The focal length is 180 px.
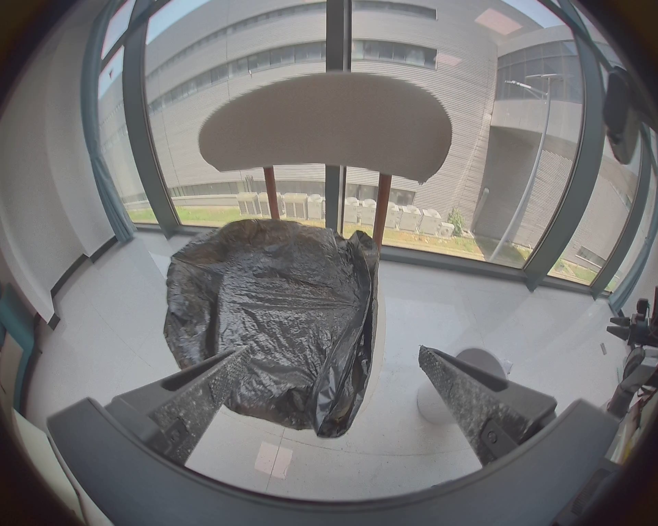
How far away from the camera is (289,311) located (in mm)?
276

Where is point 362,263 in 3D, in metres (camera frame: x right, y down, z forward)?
(0.064, -0.001, 0.336)

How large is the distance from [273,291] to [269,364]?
0.126 meters

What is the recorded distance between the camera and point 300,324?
0.859 ft

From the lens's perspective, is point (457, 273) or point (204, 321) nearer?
point (204, 321)

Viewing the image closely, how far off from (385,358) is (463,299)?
58.6cm

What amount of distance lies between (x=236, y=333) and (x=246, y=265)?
0.495 feet

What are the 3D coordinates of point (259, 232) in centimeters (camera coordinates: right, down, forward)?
(-15.5, -7.1, 38.2)

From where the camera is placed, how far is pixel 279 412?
0.561ft

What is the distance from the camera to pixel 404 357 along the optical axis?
0.623 m

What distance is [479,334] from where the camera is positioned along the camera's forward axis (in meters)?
0.668

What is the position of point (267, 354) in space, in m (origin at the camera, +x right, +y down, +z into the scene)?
(-0.085, 0.124, 0.222)

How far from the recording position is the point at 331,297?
0.307 meters

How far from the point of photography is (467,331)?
2.252ft

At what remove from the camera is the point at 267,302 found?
0.287 metres

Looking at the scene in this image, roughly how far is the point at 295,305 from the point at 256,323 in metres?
0.068

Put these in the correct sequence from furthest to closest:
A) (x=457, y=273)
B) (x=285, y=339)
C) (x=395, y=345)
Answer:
(x=457, y=273), (x=395, y=345), (x=285, y=339)

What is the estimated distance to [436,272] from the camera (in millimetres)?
986

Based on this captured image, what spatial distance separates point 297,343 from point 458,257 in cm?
112.0

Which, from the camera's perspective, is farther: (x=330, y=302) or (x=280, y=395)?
(x=330, y=302)

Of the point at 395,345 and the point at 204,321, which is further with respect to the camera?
the point at 395,345

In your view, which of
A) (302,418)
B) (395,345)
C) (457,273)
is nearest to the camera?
(302,418)

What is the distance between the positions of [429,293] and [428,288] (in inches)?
1.46
